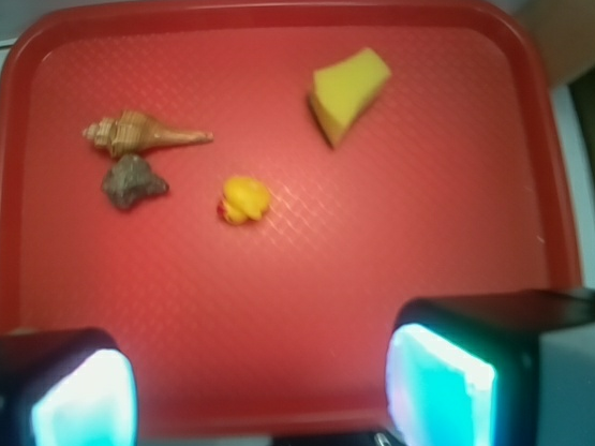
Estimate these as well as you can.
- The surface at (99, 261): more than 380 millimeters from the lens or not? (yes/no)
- No
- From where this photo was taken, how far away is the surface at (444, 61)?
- About 271 millimeters
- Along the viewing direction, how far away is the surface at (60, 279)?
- About 218 millimeters
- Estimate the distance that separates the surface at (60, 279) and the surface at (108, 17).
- About 189 millimeters
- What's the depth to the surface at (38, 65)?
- About 237 millimeters
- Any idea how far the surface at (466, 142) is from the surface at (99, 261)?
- About 272 millimeters
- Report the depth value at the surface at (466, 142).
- About 263 millimeters
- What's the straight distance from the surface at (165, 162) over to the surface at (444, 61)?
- About 221 millimeters
